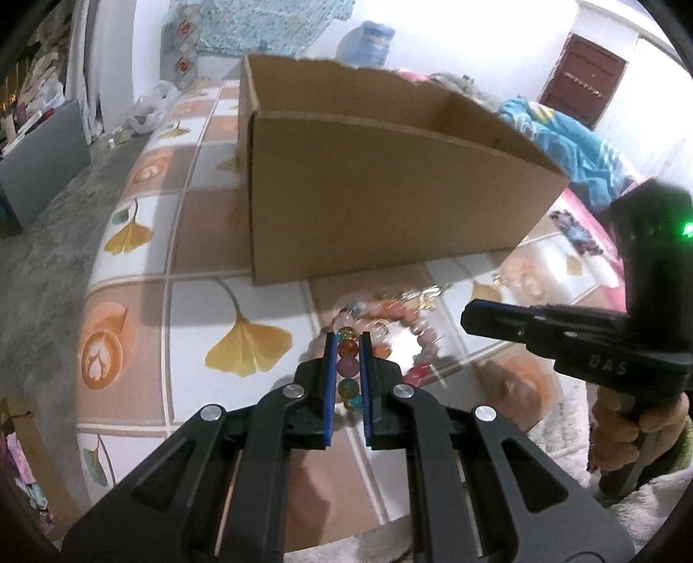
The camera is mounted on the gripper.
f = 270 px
Ranking the spot at (x=160, y=139) and the spot at (x=395, y=306) by distance from the camera, which comes out farther?
The spot at (x=160, y=139) is deeper.
What's the camera's distance to the spot at (x=226, y=320)?
Roughly 14.7 cm from the viewpoint.
How distant is the spot at (x=395, y=306) from the spot at (x=226, y=320)?
Just about 11.3 cm.
Quick sanity check: the spot at (x=453, y=296) more than 10 cm out from the camera?
Yes.
camera to the spot at (x=464, y=312) distance pls
About 14.8 cm from the camera.
Say which is more distant from the camera: the spot at (x=350, y=338) or the spot at (x=530, y=92).
Probably the spot at (x=530, y=92).
I'm wondering how far the spot at (x=160, y=139) is from the spot at (x=464, y=312).
Approximately 38.1 cm.
